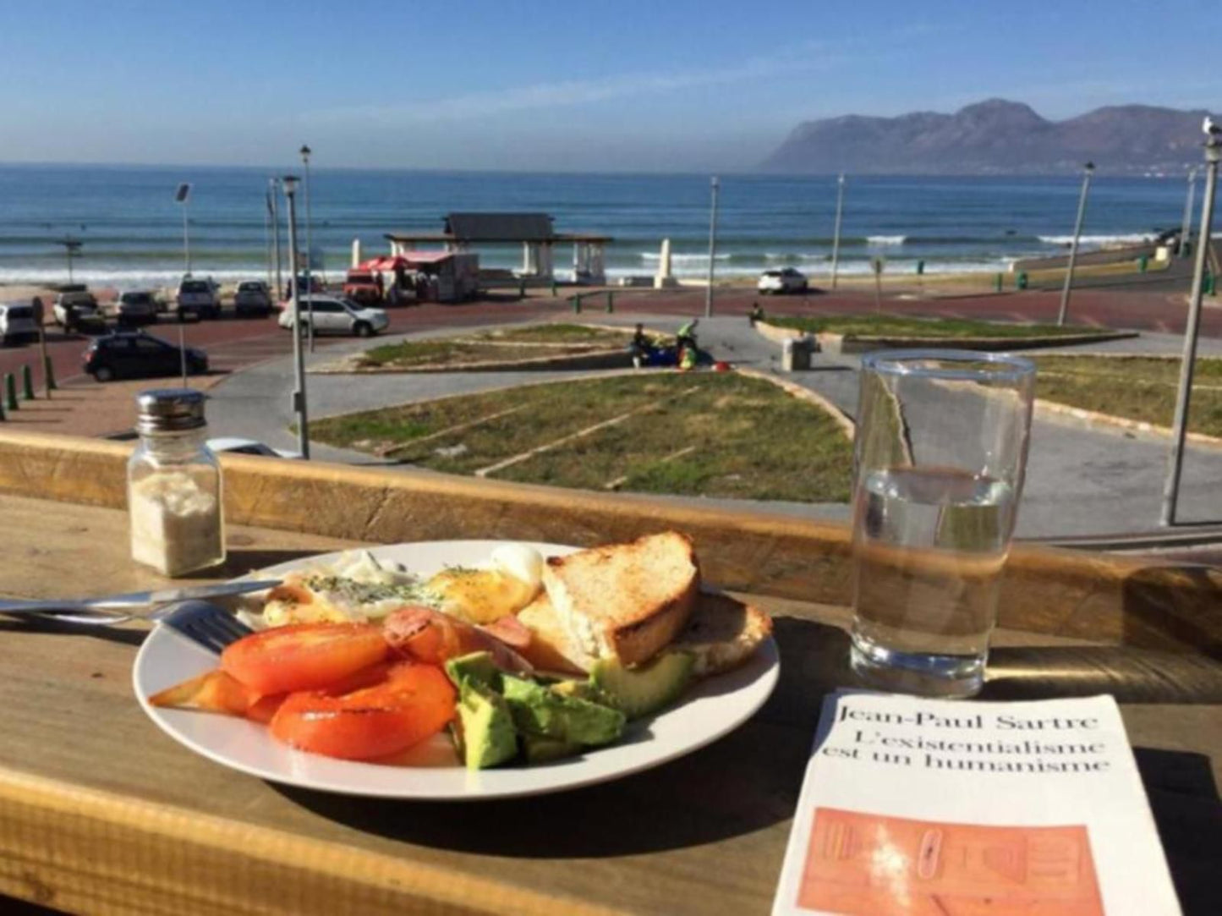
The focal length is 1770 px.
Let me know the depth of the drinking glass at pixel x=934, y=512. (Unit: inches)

30in from the camera.

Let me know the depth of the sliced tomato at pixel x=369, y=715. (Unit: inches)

25in from the camera.

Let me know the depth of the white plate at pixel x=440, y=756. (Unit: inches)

25in from the camera.

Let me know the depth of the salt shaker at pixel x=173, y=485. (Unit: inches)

36in from the camera.

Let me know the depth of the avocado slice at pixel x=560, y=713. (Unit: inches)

25in from the camera.

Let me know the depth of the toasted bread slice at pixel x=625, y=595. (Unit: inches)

28in from the camera.

